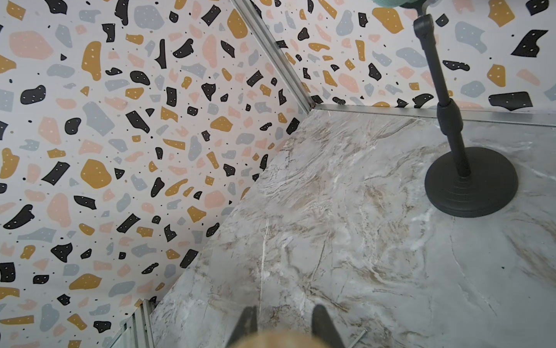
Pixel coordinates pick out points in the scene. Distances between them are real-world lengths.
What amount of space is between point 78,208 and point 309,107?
26.57 inches

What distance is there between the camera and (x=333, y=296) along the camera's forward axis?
1.362 ft

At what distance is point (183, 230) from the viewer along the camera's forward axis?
75.8 cm

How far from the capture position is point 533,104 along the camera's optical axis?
1.337 feet

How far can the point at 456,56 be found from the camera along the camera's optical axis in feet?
1.429

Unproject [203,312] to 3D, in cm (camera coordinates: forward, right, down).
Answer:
(57.1, -16.1, 27.9)

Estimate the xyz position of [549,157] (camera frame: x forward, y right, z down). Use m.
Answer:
(0.346, 0.372, -0.021)

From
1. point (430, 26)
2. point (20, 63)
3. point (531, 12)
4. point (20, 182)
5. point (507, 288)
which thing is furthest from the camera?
point (20, 182)

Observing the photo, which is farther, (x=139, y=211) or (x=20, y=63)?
(x=139, y=211)

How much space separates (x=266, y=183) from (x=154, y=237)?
33.5 centimetres

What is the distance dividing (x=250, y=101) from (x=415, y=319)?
25.15 inches

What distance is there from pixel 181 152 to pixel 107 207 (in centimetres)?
21.5

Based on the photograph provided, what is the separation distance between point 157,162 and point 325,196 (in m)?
0.443

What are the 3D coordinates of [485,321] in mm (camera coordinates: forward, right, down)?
(290, 235, 155)

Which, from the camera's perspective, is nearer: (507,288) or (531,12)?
(507,288)

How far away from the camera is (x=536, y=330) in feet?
0.862

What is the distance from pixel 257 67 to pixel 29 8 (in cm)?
49.1

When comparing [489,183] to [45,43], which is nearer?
[489,183]

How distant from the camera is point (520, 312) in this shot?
277 mm

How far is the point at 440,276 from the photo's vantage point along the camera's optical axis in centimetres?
34.2

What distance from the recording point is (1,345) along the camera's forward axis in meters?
0.607

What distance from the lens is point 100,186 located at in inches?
25.09

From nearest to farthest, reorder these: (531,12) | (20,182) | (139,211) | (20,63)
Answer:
1. (531,12)
2. (20,63)
3. (20,182)
4. (139,211)
